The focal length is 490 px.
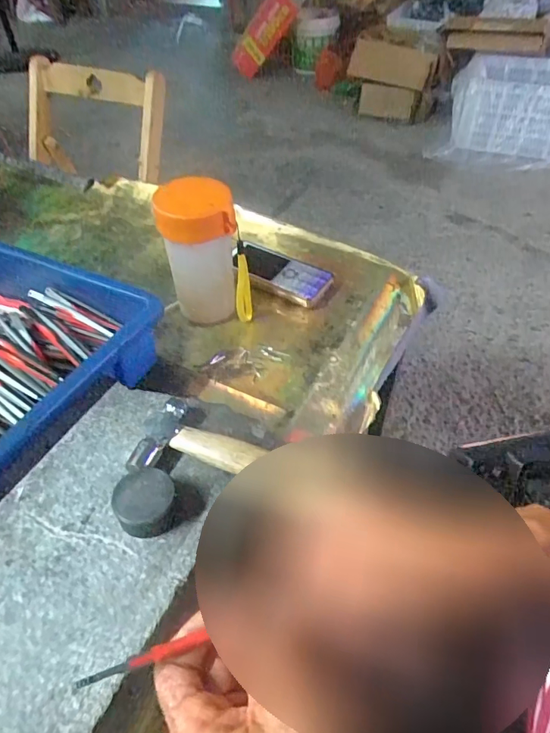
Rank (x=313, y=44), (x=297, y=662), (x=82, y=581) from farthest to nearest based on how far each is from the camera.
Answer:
(x=313, y=44), (x=82, y=581), (x=297, y=662)

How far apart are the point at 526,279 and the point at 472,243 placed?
20.5 cm

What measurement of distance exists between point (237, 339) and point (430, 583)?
0.307 metres

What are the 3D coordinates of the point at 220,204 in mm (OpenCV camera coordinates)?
(-46, -138, 417)

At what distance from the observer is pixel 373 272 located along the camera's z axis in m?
0.563

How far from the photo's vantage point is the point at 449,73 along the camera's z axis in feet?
6.484

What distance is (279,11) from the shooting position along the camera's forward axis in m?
2.146

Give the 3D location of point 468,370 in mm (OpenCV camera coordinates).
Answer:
(470, 10, 1190)

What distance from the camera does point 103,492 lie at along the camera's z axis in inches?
12.49

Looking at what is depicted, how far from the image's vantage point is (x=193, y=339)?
1.618 feet

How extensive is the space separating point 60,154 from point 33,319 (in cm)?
88.6

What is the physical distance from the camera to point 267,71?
2.543 meters

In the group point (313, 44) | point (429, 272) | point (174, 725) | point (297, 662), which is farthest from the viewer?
point (313, 44)

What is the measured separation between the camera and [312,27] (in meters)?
2.235

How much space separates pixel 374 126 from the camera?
2072mm

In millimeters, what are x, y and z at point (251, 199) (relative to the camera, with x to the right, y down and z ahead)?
(-80, -559, 1637)

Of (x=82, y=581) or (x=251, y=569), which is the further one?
(x=82, y=581)

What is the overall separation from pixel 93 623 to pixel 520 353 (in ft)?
3.946

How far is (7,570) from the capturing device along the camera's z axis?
11.16 inches

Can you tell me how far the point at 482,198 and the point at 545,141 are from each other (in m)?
0.392

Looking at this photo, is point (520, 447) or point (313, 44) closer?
point (520, 447)

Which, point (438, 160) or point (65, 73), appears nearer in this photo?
point (65, 73)

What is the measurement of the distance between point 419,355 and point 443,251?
474 mm
